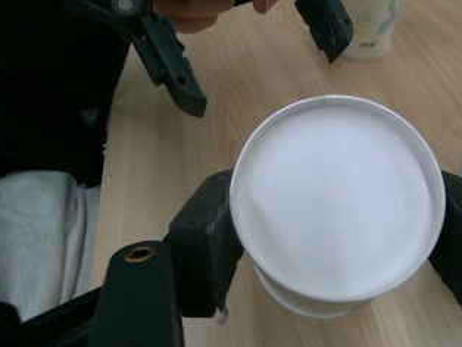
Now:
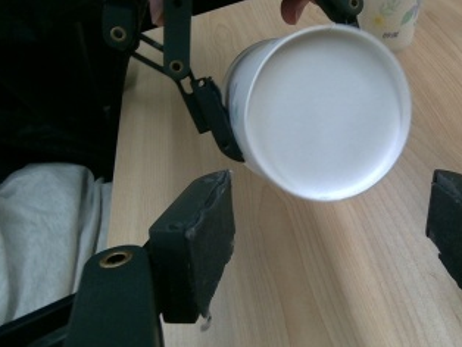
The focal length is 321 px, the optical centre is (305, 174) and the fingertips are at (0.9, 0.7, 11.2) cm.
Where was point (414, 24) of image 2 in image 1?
[390, 34]
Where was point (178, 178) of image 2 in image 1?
[163, 183]
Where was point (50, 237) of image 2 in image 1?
[38, 238]
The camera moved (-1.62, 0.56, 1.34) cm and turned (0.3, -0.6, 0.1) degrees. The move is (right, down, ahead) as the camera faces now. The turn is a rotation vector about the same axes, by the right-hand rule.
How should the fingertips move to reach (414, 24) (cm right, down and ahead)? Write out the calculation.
Match in image 1: (390, 34)
Lens distortion: small
Corrected for the turn = (390, 34) rotated by (-0.3, 0.6, -0.1) degrees = (393, 35)
Parallax in x = 393 − 414 = -21 px
Pixels from centre = 393 − 305 = 88 px
Depth = (focal length × move right − pixels from centre × move ahead) / parallax = (321 × (-1.62) − 88 × 1.34) / (-21) = (-520.02 − 117.92) / (-21) = -637.94 / (-21) = 30.4 cm
Right of the camera ≈ 10.4 cm
Down from the camera ≈ -14.4 cm
Offset = (right, down, depth) − fingertips = (10.4, -14.4, 30.4) − (0.9, 0.7, 11.2) = (9.5, -15.1, 19.2) cm
Between the fingers? no
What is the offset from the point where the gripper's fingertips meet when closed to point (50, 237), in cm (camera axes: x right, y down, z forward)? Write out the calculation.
Match in image 1: (38, 238)
Lens distortion: small
Corrected for the turn = (38, 238) rotated by (-0.3, 0.6, -0.1) degrees = (43, 240)
Parallax in x = 43 − 50 = -7 px, too small to triangulate
Estimated depth ≈ 23.3 cm
Right of the camera ≈ -18.7 cm
Down from the camera ≈ 4.6 cm
Offset = (right, down, depth) − fingertips = (-18.7, 4.6, 23.3) − (0.9, 0.7, 11.2) = (-19.6, 3.9, 12.1) cm
Between the fingers? no
